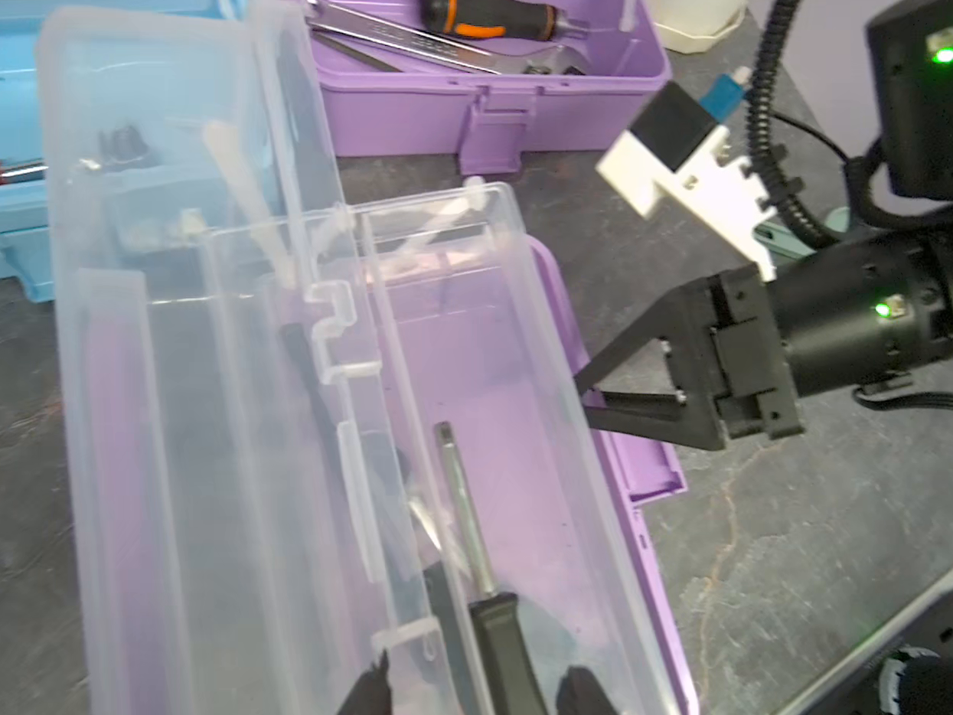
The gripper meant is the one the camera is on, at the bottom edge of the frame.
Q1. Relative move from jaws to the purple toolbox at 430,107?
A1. Left: 0.021m / up: 0.102m / forward: 0.335m.

